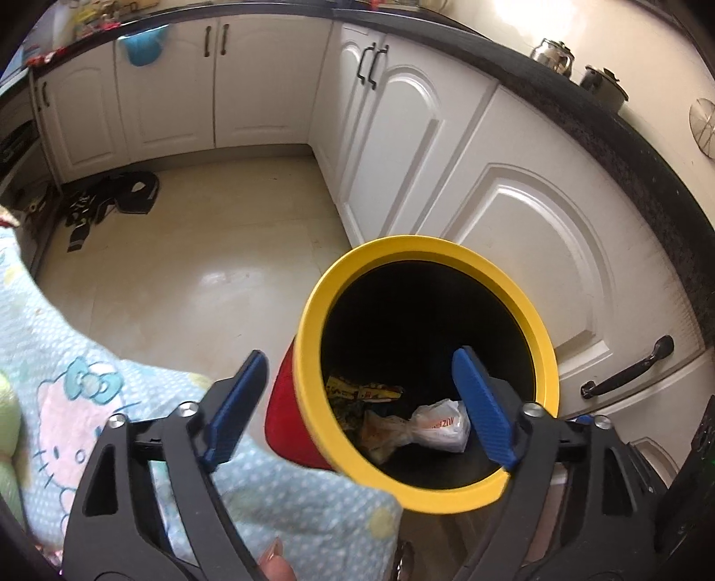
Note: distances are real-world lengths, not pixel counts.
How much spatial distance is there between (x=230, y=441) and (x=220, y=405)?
1.3 cm

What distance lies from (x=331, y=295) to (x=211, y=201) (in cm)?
95.3

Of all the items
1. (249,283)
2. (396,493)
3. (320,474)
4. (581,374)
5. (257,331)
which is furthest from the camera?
(249,283)

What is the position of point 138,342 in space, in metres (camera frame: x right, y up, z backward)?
(-0.626, -0.164, -0.591)

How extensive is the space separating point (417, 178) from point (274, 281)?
1.753ft

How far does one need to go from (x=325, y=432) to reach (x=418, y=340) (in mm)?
262

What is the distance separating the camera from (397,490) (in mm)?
148

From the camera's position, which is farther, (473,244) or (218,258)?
(218,258)

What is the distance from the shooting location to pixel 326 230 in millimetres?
978

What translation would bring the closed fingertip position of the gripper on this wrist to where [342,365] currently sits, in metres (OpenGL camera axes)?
(-0.022, -0.093, -0.292)

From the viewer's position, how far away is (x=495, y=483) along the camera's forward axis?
160 millimetres

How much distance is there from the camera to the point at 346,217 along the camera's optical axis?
2.659 feet

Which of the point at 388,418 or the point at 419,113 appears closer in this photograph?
the point at 388,418

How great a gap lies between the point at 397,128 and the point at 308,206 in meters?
0.59

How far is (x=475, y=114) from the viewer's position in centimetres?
31.1

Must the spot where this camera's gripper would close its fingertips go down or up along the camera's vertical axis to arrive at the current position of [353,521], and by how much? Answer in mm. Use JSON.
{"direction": "down", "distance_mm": 84}

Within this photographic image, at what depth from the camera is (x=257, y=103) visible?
0.87 metres

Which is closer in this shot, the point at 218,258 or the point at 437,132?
the point at 437,132

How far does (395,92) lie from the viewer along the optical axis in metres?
0.48

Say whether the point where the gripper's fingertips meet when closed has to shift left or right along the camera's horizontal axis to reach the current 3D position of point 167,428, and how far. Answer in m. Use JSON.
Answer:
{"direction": "left", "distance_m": 0.054}

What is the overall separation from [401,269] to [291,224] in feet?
2.45

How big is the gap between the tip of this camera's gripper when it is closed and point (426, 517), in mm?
144

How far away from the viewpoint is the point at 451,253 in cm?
29.6

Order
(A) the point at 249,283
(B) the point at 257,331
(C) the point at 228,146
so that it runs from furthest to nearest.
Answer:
(C) the point at 228,146
(A) the point at 249,283
(B) the point at 257,331

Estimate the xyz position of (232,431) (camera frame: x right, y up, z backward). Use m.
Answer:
(-0.041, -0.048, -0.074)

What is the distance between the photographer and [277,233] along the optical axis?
0.92m

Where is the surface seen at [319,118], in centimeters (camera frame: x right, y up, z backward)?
(-14.8, 65.7, -93.9)
